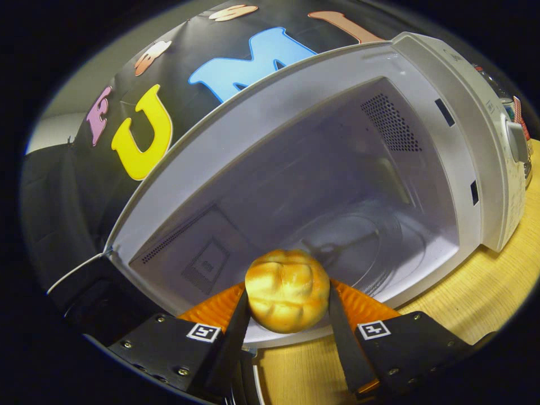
[request] Quick one: the spot at [428, 192] or the spot at [359, 302], which is farther out from the camera?
[reply] spot at [428, 192]
[request] For this image, determine the depth of the spot at [383, 312]. In metres, please. Number only.
[reply] 0.071
[request] What's the distance from my viewpoint to the spot at [412, 252] in metres? Number only.
[reply] 0.144
[request] From the camera, how far is the spot at [424, 269] in metres? Number only.
[reply] 0.112
